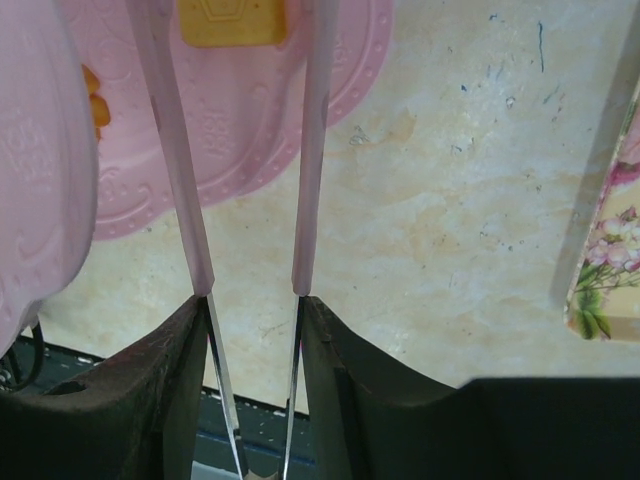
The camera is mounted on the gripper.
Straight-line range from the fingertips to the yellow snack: 0.09 metres.
